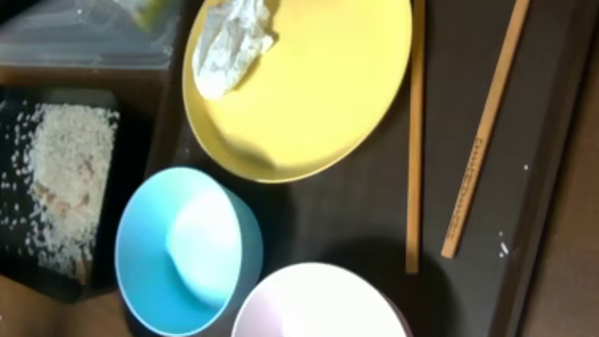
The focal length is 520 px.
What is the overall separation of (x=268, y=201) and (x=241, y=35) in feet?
0.409

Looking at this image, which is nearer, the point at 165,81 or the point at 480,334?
the point at 480,334

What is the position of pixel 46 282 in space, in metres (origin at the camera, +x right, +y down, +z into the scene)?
(-0.245, 0.110, 0.477)

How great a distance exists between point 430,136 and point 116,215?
260 millimetres

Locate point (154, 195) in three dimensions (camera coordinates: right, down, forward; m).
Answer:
(-0.111, 0.021, 0.389)

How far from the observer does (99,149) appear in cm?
47.9

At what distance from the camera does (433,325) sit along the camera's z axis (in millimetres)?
305

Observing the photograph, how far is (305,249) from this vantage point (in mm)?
356

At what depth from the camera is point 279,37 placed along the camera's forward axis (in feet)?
1.290

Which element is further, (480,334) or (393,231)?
(393,231)

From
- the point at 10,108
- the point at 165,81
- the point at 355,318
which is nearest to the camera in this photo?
the point at 355,318

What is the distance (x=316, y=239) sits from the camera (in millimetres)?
353

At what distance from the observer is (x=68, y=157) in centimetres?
49.8

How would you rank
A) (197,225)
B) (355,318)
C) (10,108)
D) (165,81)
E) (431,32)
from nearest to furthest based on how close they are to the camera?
(355,318) < (431,32) < (197,225) < (165,81) < (10,108)

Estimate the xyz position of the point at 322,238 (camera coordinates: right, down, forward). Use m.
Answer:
(0.015, 0.048, 0.350)

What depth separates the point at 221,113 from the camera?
16.06 inches

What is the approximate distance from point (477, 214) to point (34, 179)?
440 mm

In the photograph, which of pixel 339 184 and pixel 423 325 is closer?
pixel 423 325

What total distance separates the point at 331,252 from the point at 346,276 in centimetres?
5.3

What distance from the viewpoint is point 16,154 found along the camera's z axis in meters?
0.545

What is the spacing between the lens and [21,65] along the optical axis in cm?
56.5

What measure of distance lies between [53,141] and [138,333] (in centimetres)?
22.5

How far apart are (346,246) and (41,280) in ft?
1.053
